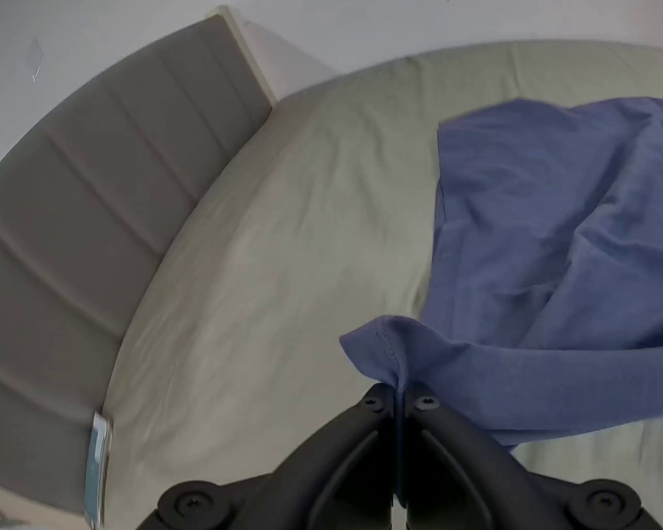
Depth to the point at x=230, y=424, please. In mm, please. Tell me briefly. Along the camera's viewing axis, the point at x=230, y=424 is 224 mm out.
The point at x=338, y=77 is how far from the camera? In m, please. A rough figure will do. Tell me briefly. In camera coordinates, the point at x=338, y=77 has a depth of 0.76 m.
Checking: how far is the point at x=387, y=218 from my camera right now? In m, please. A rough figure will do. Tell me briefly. The point at x=387, y=218 appears at a camera distance of 0.28 m.
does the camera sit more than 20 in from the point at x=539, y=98 No.
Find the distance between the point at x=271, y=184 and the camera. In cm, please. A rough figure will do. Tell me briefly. The z-distance from the camera to the point at x=271, y=184 is 45 cm.
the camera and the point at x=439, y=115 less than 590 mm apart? Yes.
